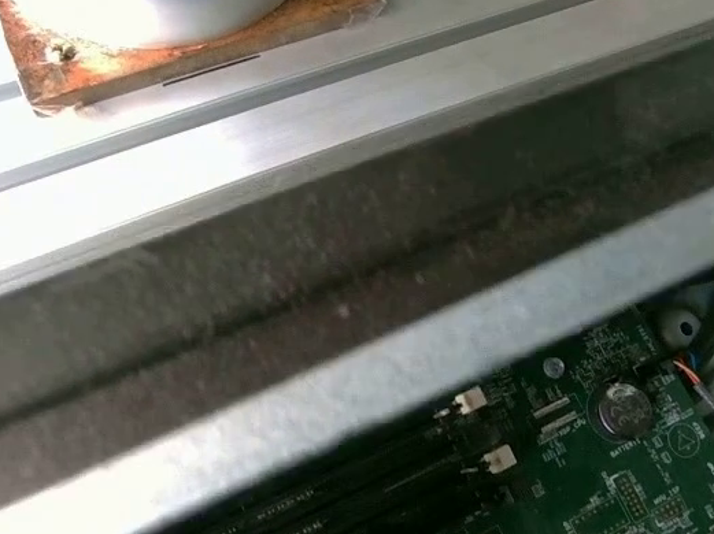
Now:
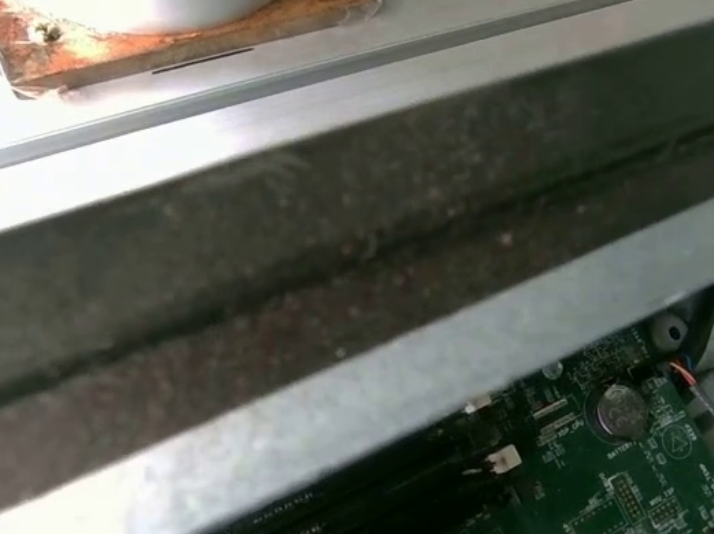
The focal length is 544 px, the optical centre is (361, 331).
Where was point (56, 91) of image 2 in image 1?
[72, 107]
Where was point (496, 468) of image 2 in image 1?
[491, 468]
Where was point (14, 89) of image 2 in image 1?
[33, 108]
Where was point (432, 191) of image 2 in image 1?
[269, 275]
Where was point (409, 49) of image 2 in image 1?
[413, 48]
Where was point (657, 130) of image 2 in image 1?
[497, 201]
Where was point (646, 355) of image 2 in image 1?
[653, 352]
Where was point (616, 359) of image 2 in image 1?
[621, 357]
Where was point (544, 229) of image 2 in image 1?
[381, 300]
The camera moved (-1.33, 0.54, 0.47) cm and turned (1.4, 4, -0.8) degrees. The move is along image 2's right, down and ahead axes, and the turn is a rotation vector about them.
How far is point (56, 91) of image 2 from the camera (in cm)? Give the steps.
Same point in image 1: (72, 107)
Lens distortion: small
Without the rotation = (72, 107) rotated by (-1.4, -4, 0.8) degrees = (28, 109)
Parallax in x = 28 - 56 = -28 px
Pixels from centre = 28 - 361 = -333 px
Depth = (focal length * move right - pixels from centre * move ahead) / parallax = (544 * (-1.33) - (-333) * 0.47) / (-28) = (-723.52 - (-156.51)) / (-28) = -567.01 / (-28) = 20.3 cm
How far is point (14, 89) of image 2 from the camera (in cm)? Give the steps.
Same point in image 1: (33, 108)
Lens distortion: small
Without the rotation = (33, 108) rotated by (-1.4, -4, 0.8) degrees = (-14, 109)
Parallax in x = -14 - 14 = -28 px
Pixels from centre = -14 - 361 = -375 px
Depth = (focal length * move right - pixels from centre * move ahead) / parallax = (544 * (-1.33) - (-375) * 0.47) / (-28) = (-723.52 - (-176.25)) / (-28) = -547.27 / (-28) = 19.5 cm
